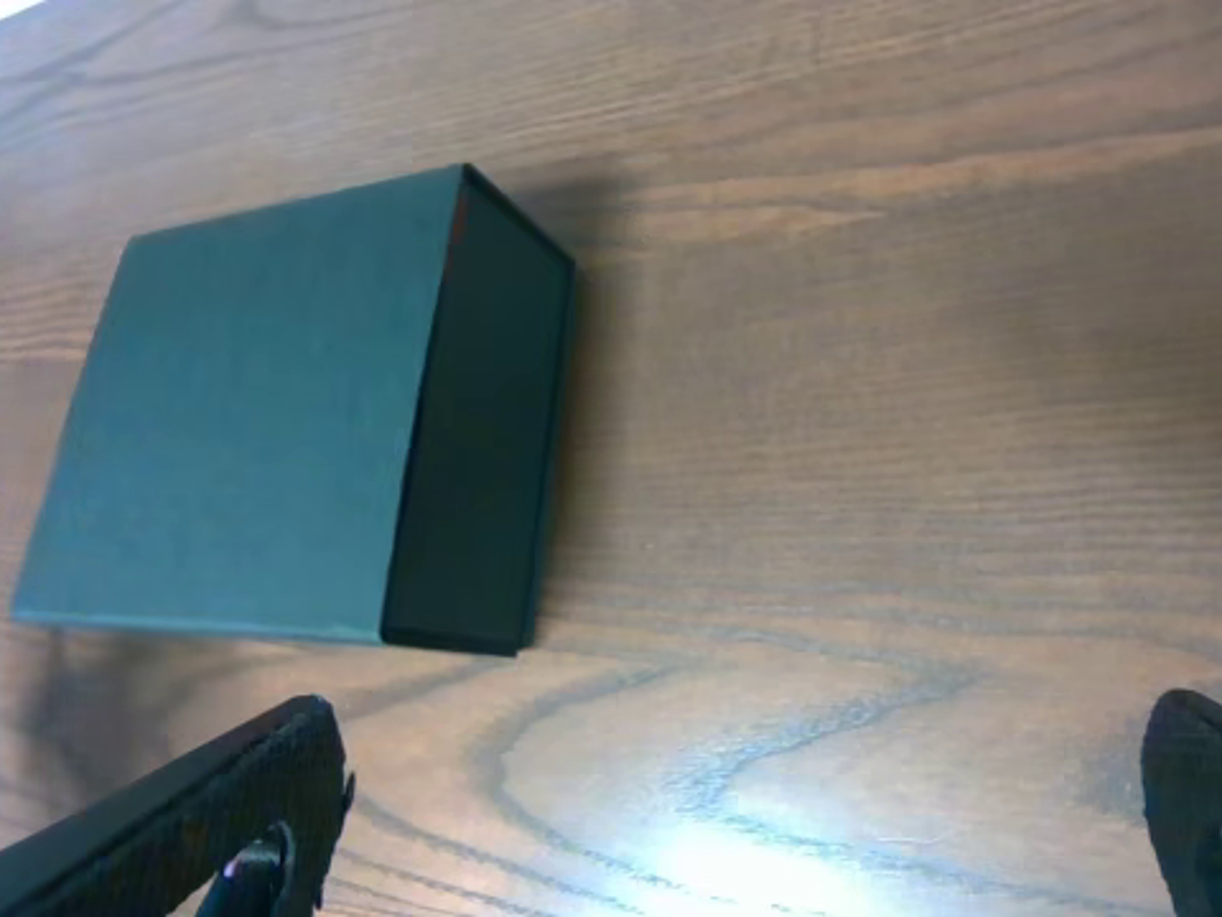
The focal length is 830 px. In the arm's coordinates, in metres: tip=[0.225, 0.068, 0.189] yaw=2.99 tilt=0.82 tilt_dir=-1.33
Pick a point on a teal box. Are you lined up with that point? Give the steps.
Teal box: at (299, 487)
Where the gripper would land if it went straight down: (963, 733)
Error right in the image ≈ -0.213 m
Error up in the image ≈ 0.082 m
Image right, in the arm's axes = (cos(yaw), sin(yaw)) = (cos(2.99), sin(2.99)) = (-0.989, 0.151)
Image up, in the arm's axes = (-sin(yaw), cos(yaw)) = (-0.151, -0.989)
Move = error right · image right + error up · image up = -0.213 · (-0.989, 0.151) + 0.082 · (-0.151, -0.989) = (0.198, -0.113) m
Goal = tip + move = (0.225, 0.068) + (0.198, -0.113) = (0.423, -0.045) m
Length of the move = √(0.198² + (-0.113)²) = 0.228 m
Lined up (within 0.02 m)? 0.228 ≥ 0.02, so no
